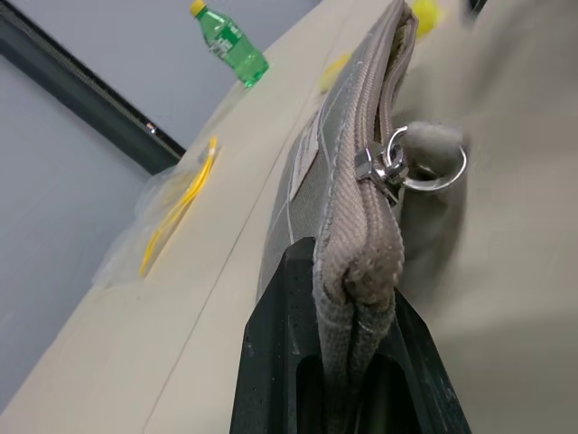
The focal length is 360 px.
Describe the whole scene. A black gripper holds the end of a grey fabric pouch with a zipper and a metal ring, above a pale tabletop. Beyond it are a green bottle with a yellow cap, a clear plastic bag with a yellow strip, and some blurry yellow objects. The view is tilted, with a grey wall or partition behind the table.
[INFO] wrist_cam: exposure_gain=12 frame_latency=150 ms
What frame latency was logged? 150 ms
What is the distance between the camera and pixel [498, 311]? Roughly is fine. 11 cm.
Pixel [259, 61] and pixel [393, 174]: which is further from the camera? Pixel [259, 61].
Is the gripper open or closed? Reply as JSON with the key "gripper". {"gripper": "closed"}
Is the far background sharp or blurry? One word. Blurry
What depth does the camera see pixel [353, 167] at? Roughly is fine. 7 cm.
